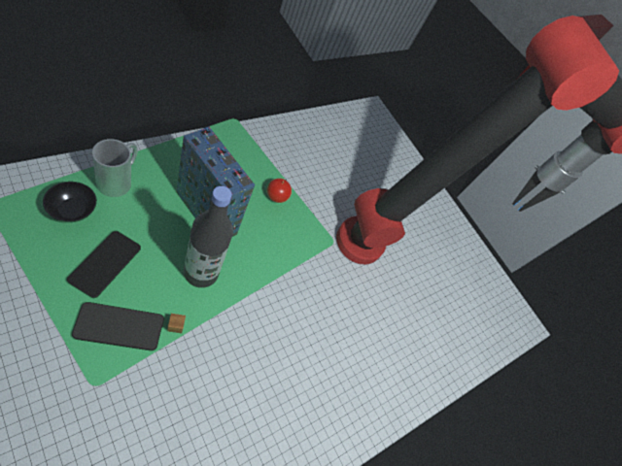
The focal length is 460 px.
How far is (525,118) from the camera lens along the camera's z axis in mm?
779

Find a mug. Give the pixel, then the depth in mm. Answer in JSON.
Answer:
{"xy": [113, 176], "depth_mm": 961}

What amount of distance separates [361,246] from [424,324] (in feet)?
0.80

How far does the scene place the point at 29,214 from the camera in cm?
94.6

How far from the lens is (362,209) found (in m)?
1.06

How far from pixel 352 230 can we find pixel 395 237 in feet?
0.39

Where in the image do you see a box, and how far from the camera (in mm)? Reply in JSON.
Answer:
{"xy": [211, 173], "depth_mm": 895}

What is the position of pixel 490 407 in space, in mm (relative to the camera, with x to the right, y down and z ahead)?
(782, 761, 2005)

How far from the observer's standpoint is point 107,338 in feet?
2.84

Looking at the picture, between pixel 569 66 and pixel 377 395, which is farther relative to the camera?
pixel 377 395

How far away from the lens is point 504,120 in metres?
0.79

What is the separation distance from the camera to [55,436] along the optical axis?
77.2cm

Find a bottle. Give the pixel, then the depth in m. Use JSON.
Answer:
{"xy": [209, 241], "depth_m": 0.822}

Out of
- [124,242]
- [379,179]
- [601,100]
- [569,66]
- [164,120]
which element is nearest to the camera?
[569,66]

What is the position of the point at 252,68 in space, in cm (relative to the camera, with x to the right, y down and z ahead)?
(-33.5, -94.0, 262.1)

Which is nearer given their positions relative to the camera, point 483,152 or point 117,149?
point 483,152

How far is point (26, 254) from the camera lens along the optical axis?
903 mm

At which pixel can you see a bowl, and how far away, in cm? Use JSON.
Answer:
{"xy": [69, 201], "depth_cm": 98.2}

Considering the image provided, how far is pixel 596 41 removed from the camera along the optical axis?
69.4 cm

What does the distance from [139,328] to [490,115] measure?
76.2 centimetres

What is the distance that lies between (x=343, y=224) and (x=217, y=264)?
368 mm
